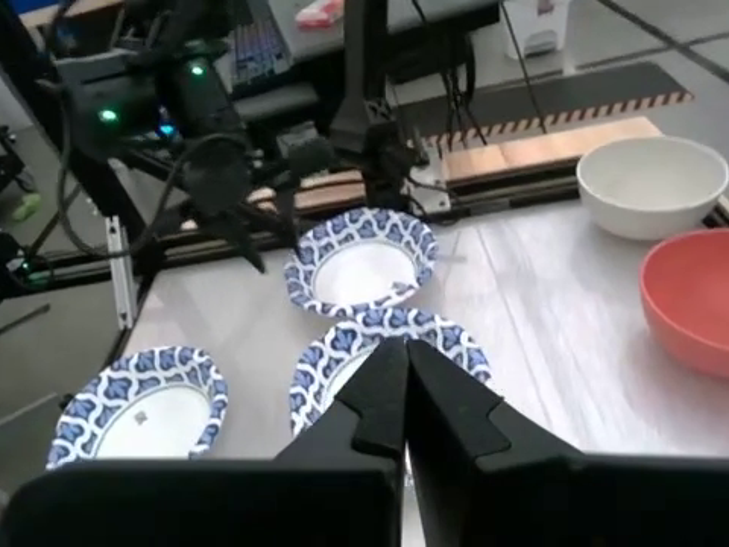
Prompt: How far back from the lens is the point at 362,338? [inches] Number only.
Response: 19.7

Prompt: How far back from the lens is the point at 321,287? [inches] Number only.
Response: 23.8

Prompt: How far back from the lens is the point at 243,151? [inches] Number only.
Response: 16.5

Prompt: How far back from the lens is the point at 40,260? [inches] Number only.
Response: 29.9

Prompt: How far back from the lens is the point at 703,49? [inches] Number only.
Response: 110.1

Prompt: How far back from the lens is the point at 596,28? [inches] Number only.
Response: 131.2

